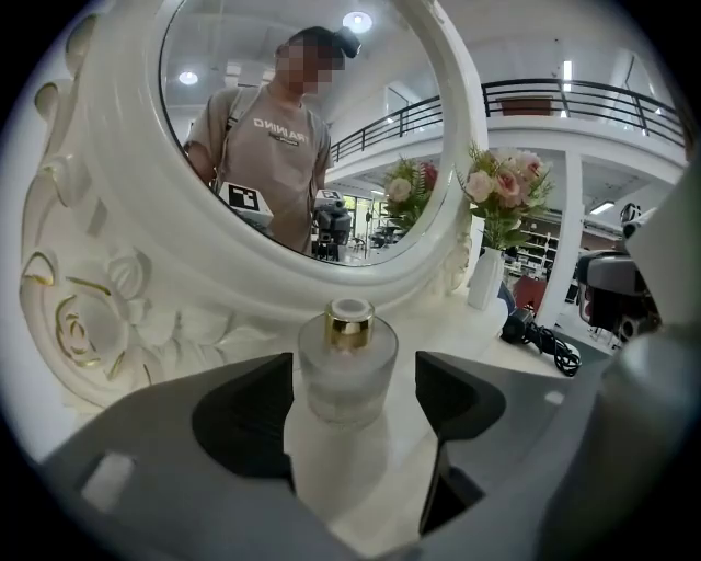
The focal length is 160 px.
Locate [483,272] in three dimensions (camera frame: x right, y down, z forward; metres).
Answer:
(0.265, -0.013, 0.283)

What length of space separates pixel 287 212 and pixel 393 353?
0.492m

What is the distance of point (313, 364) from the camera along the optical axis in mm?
85

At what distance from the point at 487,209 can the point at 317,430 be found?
0.354 meters

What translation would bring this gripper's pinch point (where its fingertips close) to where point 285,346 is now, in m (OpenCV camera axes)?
(-0.062, 0.002, 0.014)

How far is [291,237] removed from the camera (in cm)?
50.7

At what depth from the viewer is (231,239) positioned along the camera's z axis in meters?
0.084

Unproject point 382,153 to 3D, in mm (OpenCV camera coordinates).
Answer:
(691, -2822, 3187)

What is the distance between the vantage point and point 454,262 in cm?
29.8

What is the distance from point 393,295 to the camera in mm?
188

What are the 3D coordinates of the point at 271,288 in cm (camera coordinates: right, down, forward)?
(-5.3, 0.6, 10.1)

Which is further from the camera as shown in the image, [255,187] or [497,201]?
[255,187]

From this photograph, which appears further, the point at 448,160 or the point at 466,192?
the point at 448,160

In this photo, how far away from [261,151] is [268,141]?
0.036 m

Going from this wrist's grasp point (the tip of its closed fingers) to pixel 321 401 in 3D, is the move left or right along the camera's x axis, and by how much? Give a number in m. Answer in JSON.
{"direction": "left", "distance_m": 0.028}

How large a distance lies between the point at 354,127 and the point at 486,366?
5406 mm

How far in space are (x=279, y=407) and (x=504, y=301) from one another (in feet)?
1.647

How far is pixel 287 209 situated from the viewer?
1.501 ft

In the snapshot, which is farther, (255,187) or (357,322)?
(255,187)

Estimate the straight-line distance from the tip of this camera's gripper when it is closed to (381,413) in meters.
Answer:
0.070

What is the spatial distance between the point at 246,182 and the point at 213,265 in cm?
41.8

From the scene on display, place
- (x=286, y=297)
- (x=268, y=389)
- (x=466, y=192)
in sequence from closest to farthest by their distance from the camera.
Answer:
(x=268, y=389), (x=286, y=297), (x=466, y=192)

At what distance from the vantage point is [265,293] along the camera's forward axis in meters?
0.100

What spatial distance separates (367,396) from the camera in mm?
90

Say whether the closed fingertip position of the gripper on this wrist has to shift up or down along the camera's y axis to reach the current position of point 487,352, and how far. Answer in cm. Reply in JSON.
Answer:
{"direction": "down", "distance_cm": 5.7}

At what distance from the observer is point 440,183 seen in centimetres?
28.0

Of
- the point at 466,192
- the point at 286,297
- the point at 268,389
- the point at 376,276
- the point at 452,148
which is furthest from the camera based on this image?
the point at 452,148
